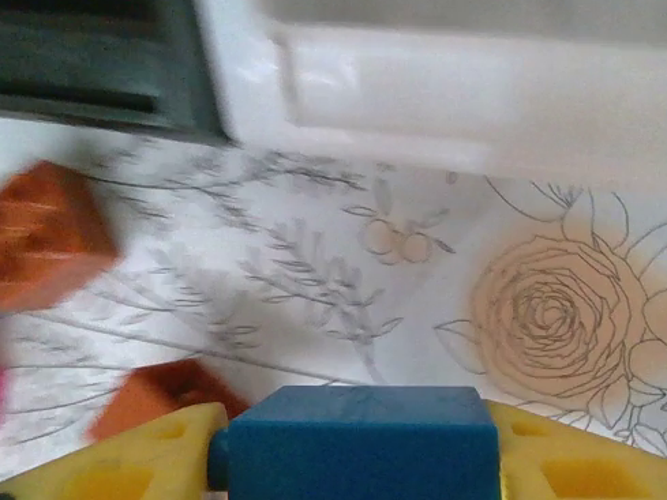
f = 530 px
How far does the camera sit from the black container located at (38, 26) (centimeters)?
The black container located at (38, 26) sits about 12.1 cm away.
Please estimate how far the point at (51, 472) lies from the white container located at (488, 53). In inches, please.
Close to 3.8 in.
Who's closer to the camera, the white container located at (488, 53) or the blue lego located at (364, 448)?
That would be the blue lego.
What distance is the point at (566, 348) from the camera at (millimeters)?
128 mm.
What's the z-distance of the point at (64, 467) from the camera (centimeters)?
The depth is 7.2 cm.
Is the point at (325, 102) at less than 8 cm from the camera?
No
